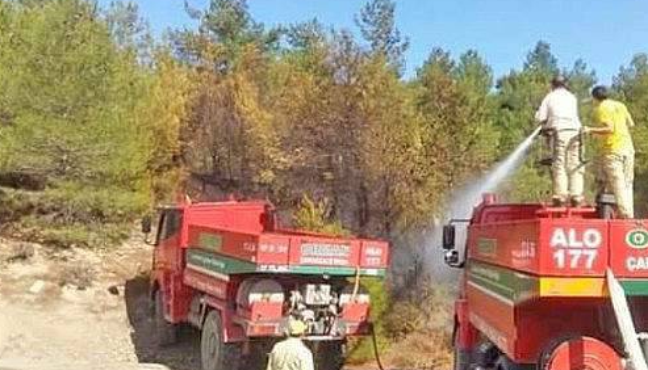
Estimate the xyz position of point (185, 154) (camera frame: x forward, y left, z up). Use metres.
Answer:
(28.28, 4.31, 0.96)

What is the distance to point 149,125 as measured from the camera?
25359 mm

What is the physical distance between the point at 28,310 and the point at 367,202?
7.67 metres

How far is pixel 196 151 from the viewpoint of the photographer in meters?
28.1

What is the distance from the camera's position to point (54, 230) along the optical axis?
22657 millimetres

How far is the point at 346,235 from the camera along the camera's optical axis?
18.1 metres

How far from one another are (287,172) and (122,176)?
13.7ft

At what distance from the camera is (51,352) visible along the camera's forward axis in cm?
1709

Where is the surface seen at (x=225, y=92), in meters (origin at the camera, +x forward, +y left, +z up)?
(28.44, 3.10, 2.92)

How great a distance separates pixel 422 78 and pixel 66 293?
939 cm

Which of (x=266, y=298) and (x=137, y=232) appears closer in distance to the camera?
(x=266, y=298)

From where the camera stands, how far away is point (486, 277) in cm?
845

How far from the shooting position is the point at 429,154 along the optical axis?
18929 mm

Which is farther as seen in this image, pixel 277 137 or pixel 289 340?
pixel 277 137

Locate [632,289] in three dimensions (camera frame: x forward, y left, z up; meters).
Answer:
(6.19, -2.16, -0.73)

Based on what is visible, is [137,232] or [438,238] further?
[137,232]

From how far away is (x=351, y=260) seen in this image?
12.5 m

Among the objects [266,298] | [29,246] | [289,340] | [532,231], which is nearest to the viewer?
[532,231]

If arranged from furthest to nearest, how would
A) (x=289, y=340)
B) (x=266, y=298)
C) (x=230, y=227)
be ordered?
(x=230, y=227) → (x=266, y=298) → (x=289, y=340)

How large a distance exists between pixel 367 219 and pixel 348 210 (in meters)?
0.53

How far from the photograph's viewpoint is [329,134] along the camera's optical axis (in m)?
21.3

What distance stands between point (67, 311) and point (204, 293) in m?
6.77

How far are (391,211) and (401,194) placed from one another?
578mm
